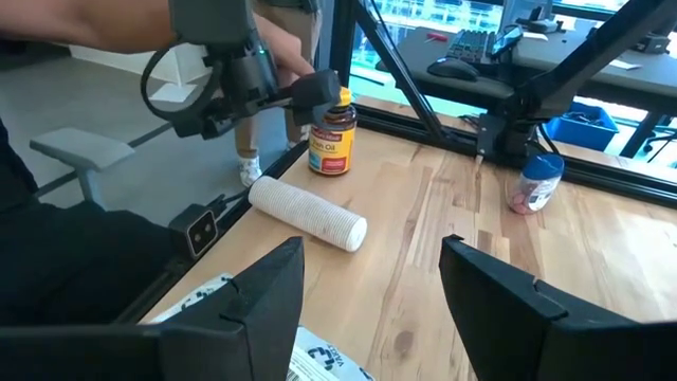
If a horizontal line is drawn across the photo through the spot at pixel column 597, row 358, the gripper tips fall above it.
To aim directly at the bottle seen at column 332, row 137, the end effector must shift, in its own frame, down.
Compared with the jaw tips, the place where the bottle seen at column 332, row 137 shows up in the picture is higher.
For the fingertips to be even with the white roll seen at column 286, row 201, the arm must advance 32.0 cm.
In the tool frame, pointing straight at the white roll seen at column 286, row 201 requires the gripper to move down.
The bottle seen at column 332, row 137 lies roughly 43.1 cm from the fingertips.
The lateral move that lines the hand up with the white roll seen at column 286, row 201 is 8.8 cm to the left.
